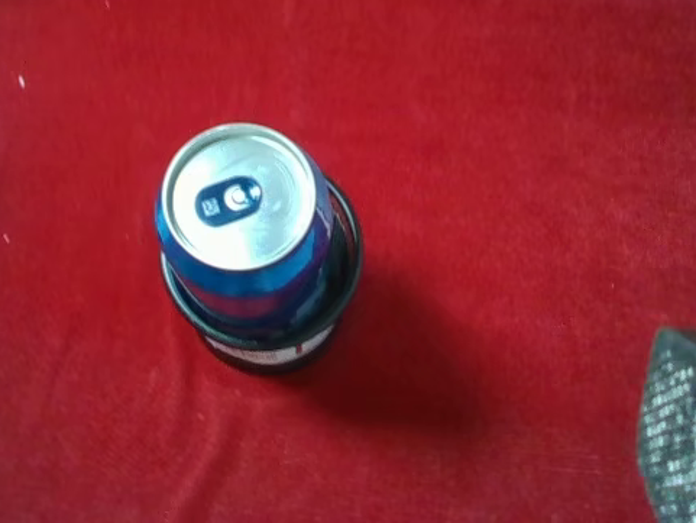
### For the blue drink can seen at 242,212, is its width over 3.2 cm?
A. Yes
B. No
A

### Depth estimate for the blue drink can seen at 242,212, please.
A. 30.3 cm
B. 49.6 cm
A

